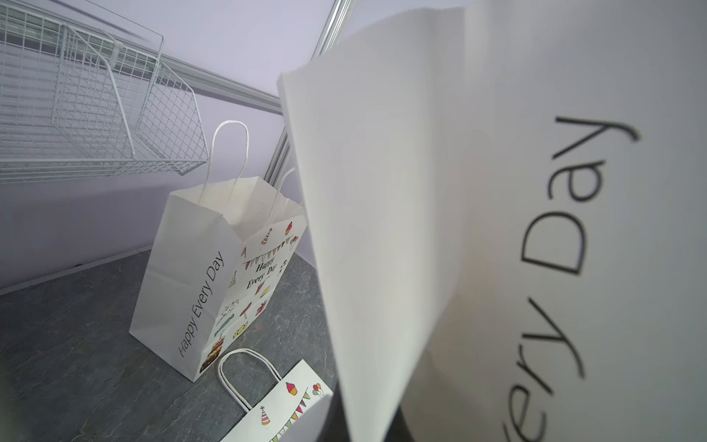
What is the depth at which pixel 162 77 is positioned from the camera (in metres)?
0.41

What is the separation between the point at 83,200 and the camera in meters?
0.43

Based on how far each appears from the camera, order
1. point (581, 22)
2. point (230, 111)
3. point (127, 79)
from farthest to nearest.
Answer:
point (230, 111) → point (127, 79) → point (581, 22)

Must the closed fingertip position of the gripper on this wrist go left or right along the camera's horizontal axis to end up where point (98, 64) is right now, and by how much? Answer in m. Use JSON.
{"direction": "left", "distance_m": 0.359}

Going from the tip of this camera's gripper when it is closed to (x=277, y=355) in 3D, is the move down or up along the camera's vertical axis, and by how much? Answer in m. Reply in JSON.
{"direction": "down", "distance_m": 0.223}

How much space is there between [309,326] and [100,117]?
0.55 metres

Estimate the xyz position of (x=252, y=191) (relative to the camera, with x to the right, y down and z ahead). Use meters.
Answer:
(-0.222, -0.052, 0.530)

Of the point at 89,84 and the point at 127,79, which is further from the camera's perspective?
the point at 127,79

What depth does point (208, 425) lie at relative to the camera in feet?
1.25

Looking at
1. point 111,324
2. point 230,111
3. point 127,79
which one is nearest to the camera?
point 127,79

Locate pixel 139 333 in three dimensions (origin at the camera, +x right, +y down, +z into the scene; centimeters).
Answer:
(-36.7, 18.3, 41.9)

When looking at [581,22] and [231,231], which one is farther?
[231,231]

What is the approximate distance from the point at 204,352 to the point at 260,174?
556 millimetres

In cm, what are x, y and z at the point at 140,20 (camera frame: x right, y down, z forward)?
(-32.3, -27.6, 36.8)

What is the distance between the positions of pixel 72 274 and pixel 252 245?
370mm

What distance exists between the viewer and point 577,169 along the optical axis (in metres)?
0.06

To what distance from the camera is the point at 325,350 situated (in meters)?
0.60

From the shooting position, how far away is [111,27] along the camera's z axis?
0.34 m

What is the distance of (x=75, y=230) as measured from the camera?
44.7 centimetres

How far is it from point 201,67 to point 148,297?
15.95 inches

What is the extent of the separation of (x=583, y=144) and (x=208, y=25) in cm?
59.5

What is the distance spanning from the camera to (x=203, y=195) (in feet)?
1.35

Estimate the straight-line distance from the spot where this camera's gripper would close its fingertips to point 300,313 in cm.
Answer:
60.5

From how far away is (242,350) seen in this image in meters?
0.49

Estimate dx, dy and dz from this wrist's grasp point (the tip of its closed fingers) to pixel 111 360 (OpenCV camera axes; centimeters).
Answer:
(-38.1, 15.6, 28.9)
